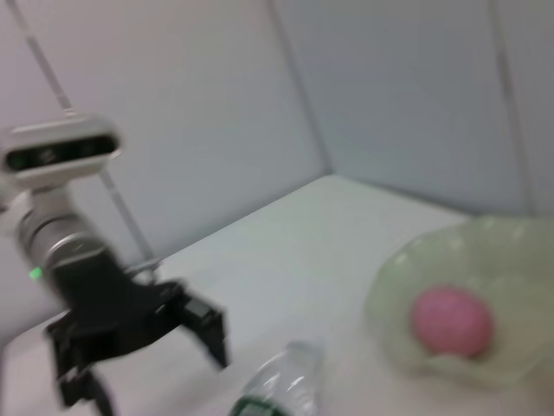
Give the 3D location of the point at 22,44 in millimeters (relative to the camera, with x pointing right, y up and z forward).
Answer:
(-348, 220, 707)

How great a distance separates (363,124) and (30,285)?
549 mm

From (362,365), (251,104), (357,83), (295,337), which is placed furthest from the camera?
(251,104)

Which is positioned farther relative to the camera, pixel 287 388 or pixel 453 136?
pixel 453 136

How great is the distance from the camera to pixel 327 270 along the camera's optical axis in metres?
0.645

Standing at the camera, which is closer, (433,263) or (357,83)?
(433,263)

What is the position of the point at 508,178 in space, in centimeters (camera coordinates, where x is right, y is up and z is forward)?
(24.8, 3.3, 58.0)

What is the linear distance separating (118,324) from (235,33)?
56.1 cm

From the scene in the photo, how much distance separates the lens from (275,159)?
901 millimetres

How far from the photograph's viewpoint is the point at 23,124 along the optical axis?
736mm

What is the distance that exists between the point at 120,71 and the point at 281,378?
0.533 meters

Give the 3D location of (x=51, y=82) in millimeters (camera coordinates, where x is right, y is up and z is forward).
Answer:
(-321, 176, 736)

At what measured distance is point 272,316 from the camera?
23.56 inches

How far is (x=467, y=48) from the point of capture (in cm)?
53.4

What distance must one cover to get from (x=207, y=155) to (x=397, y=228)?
34.0 centimetres

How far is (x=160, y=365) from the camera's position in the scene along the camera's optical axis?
591 mm

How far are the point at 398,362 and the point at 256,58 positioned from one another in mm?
546

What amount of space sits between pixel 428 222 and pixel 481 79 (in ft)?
0.650

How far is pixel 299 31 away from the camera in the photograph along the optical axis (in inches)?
30.99

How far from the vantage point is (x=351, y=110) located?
2.542 ft

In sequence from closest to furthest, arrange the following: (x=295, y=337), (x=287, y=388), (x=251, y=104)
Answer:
1. (x=287, y=388)
2. (x=295, y=337)
3. (x=251, y=104)

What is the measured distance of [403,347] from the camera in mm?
424

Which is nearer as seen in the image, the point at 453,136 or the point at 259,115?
the point at 453,136
